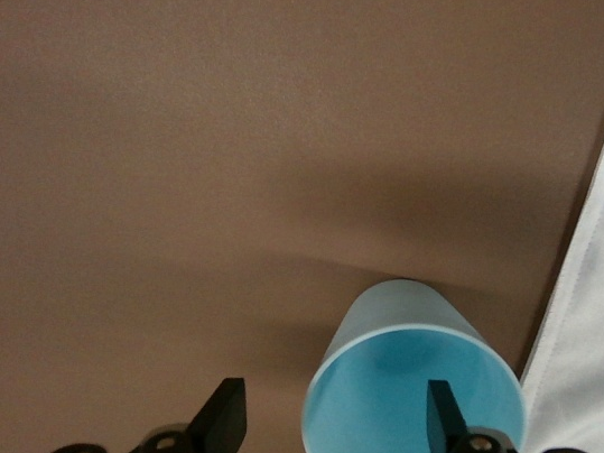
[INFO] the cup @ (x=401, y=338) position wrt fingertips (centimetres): right 3.1, up 1.0, forward 6.8
